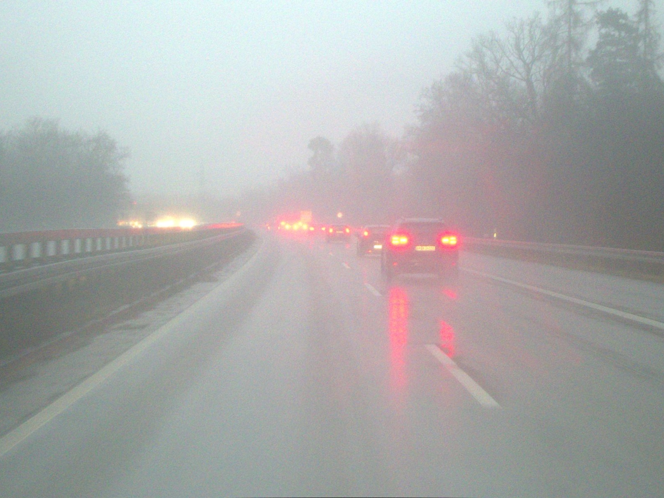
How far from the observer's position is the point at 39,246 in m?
21.5

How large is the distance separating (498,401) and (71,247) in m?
13.5

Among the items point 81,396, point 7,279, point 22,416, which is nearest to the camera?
point 22,416

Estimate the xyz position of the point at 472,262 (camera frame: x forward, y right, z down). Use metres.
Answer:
(35.35, 3.48, 0.33)

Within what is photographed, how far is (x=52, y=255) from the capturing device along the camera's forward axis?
22951 mm

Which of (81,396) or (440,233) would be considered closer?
(81,396)

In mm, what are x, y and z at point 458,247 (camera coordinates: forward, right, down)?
(35077, 3125, -49)

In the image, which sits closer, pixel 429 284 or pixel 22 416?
pixel 22 416

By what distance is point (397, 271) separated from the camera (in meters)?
35.0

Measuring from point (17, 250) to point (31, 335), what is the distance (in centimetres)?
538

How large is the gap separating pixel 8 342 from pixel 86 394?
2.03m

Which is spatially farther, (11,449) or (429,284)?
(429,284)

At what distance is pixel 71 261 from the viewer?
960 inches

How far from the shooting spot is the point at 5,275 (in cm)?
1899

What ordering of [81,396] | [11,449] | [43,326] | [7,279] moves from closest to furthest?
1. [11,449]
2. [81,396]
3. [43,326]
4. [7,279]

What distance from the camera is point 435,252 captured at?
35071 millimetres

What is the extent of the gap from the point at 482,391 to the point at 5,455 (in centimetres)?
527

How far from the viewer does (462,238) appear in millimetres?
35057

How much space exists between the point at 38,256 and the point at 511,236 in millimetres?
50399

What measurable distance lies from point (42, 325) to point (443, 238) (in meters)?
20.6

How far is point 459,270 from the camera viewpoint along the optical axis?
116 feet

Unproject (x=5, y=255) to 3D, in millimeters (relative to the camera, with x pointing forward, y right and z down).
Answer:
(19017, -4362, 87)

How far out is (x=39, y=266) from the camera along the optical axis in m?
21.7
